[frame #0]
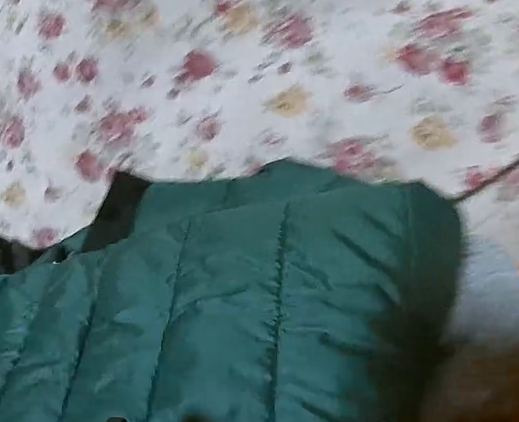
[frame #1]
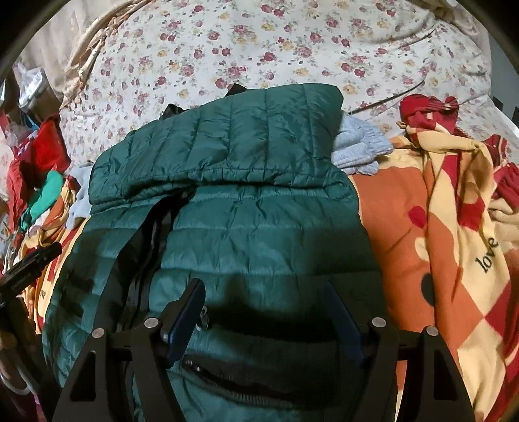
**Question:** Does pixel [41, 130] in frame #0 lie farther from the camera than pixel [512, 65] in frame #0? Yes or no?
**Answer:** yes

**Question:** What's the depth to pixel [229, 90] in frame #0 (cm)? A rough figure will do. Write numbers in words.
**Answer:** thirty-two centimetres

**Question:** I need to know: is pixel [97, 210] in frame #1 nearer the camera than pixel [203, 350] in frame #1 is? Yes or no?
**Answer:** no

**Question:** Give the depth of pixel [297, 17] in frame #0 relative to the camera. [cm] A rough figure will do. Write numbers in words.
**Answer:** thirty-one centimetres

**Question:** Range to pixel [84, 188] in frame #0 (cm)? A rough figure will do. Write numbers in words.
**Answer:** thirty-four centimetres

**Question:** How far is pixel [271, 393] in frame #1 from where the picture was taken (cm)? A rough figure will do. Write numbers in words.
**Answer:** ten centimetres

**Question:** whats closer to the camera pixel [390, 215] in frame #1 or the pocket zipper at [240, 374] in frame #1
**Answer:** the pocket zipper at [240, 374] in frame #1

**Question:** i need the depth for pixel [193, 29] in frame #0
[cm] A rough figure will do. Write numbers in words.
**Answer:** thirty-two centimetres

